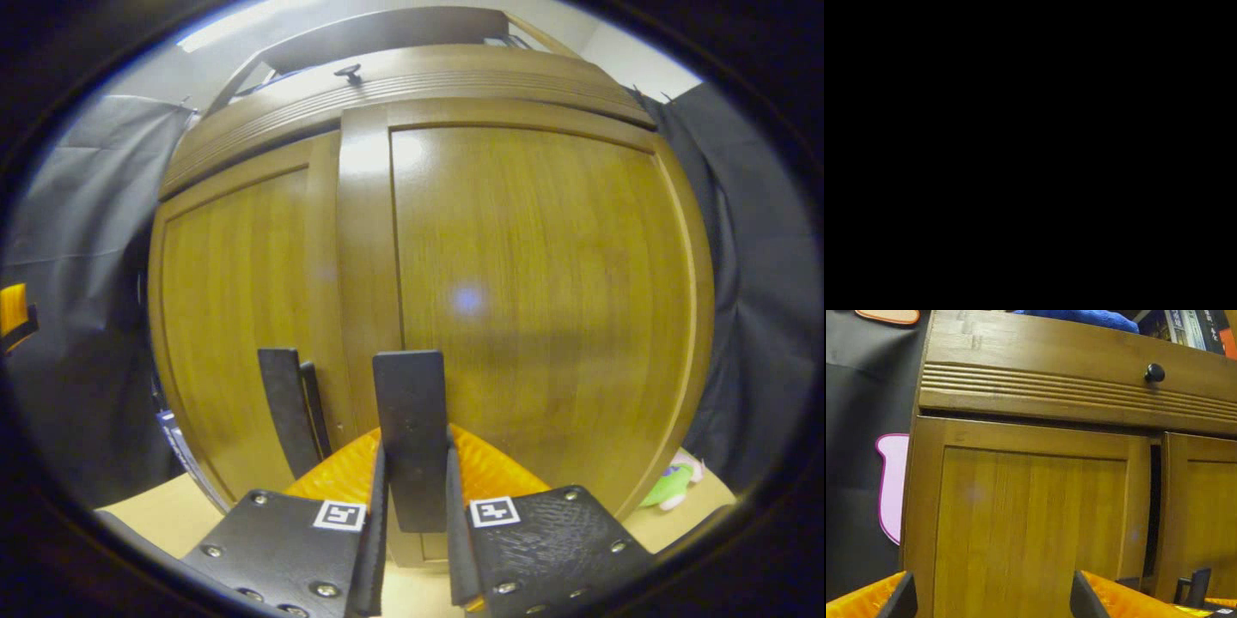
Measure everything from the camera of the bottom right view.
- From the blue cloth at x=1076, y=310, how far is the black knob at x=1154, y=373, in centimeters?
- 15.1 centimeters
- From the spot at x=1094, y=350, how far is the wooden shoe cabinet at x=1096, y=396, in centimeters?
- 7.5 centimeters
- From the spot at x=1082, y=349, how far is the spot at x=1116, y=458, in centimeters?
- 15.8 centimeters
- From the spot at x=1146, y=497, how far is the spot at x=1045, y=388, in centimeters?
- 18.9 centimeters
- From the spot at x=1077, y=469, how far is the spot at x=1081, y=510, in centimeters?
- 5.1 centimeters
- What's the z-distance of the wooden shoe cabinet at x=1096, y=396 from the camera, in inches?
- 14.1 inches
